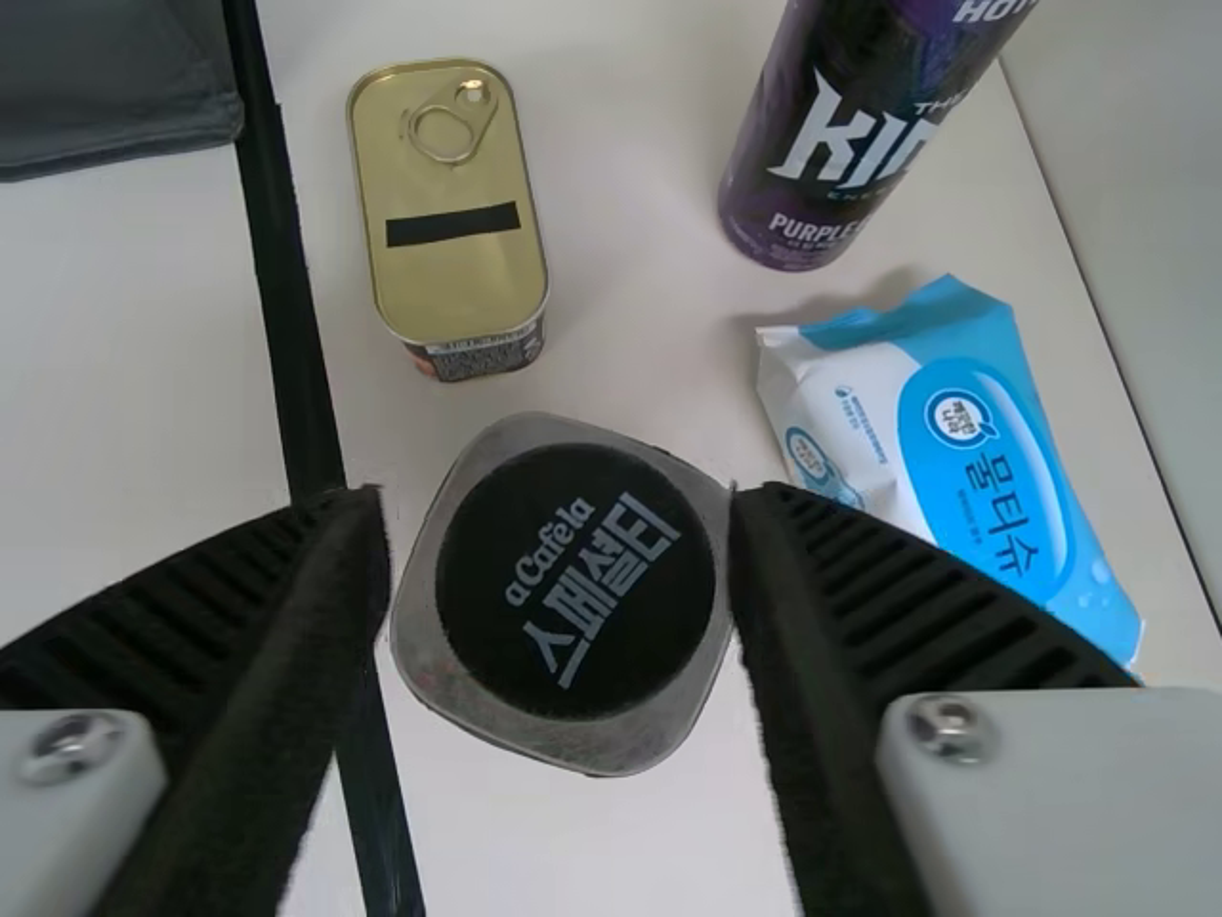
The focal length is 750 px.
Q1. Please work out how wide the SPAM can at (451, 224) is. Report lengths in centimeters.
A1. About 5.5cm.

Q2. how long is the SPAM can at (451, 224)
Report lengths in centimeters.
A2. About 10.8cm.

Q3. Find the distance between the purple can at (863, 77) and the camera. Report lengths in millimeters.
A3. About 192mm.

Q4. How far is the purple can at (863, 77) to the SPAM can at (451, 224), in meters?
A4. About 0.130m.

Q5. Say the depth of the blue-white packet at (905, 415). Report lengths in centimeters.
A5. About 23.4cm.

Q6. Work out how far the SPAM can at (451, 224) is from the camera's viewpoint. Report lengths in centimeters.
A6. About 24.4cm.

